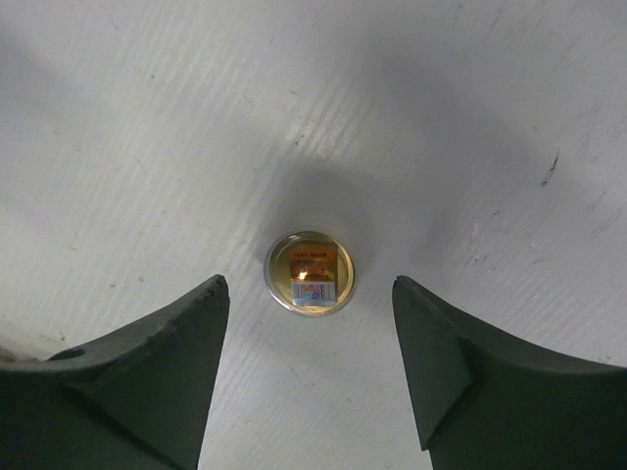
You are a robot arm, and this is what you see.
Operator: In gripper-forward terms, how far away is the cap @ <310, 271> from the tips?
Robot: 1.1 cm
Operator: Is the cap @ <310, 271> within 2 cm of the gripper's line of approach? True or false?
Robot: true
